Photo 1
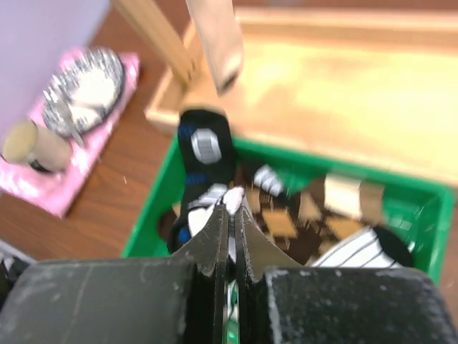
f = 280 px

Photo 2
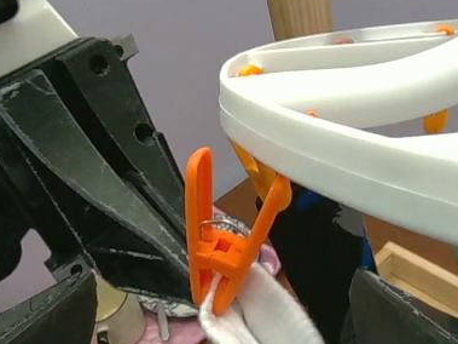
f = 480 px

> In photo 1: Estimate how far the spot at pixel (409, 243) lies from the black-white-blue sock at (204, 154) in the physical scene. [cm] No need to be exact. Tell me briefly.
Close to 30 cm.
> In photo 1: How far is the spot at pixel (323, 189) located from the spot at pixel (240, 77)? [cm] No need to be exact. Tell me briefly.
I get 26 cm.
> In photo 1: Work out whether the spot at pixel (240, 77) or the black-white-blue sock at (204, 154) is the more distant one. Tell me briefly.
My answer is the spot at pixel (240, 77).
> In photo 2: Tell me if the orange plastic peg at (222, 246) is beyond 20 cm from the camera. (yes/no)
No
